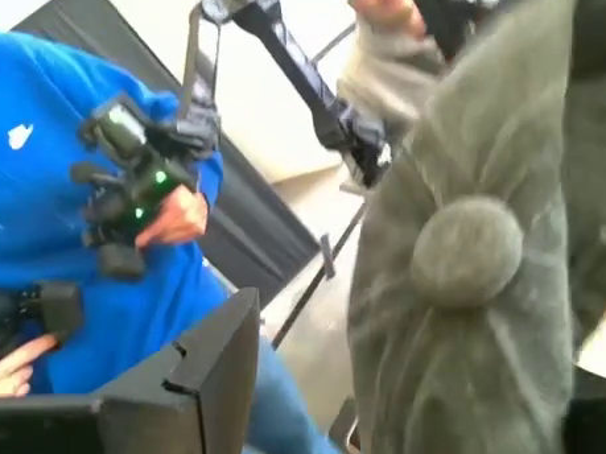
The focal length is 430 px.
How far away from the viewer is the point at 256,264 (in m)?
2.402

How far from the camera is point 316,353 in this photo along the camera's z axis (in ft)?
6.285

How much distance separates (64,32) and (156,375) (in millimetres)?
2253

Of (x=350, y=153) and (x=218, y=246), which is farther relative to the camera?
(x=218, y=246)

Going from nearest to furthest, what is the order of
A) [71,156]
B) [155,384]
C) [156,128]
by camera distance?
[155,384] → [156,128] → [71,156]

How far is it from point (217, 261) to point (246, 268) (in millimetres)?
177

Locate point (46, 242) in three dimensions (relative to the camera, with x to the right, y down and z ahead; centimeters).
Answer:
(-39.6, 2.4, 64.4)

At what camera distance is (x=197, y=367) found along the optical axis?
64 millimetres

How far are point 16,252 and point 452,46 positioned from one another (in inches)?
26.87

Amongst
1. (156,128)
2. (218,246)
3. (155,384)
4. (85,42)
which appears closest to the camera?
(155,384)

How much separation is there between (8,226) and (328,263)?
6.359ft

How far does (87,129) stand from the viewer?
0.543m

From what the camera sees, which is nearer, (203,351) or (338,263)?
(203,351)

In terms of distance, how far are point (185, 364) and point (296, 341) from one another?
6.805 feet

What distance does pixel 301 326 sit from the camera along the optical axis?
2144mm

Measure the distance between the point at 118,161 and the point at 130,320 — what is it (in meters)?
0.237

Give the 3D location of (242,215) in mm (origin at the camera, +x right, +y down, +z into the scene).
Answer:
(-341, -62, 2390)

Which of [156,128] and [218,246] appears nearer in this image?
[156,128]

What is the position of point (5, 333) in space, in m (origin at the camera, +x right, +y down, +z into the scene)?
(-0.379, 0.136, 0.527)

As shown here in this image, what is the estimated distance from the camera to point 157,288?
0.652m

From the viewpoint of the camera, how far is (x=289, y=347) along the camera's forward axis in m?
2.065

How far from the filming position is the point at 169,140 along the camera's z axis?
558 mm

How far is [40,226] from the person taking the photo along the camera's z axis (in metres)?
0.639
